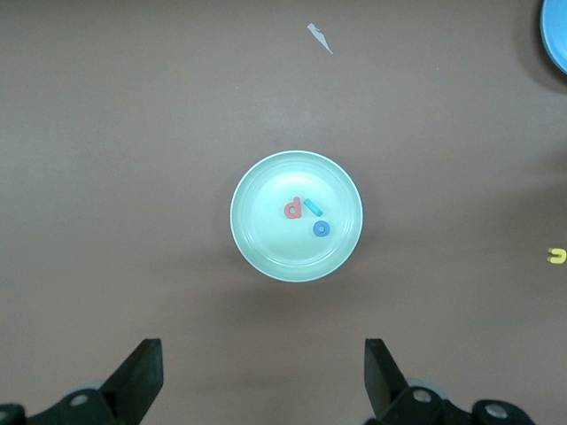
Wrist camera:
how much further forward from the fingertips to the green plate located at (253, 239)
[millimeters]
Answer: approx. 364 mm
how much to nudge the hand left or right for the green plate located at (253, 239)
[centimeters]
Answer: left: 4.0 cm
